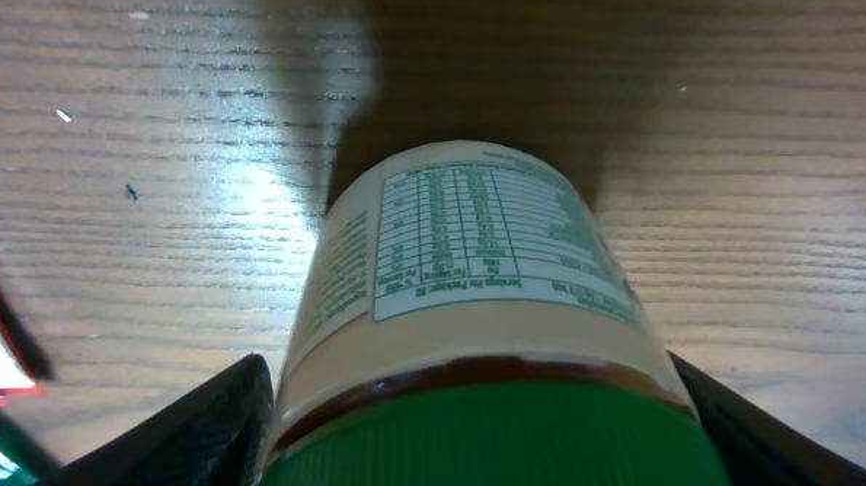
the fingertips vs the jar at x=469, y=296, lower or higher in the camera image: lower
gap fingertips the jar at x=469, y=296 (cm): 4
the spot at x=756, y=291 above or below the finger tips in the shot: above
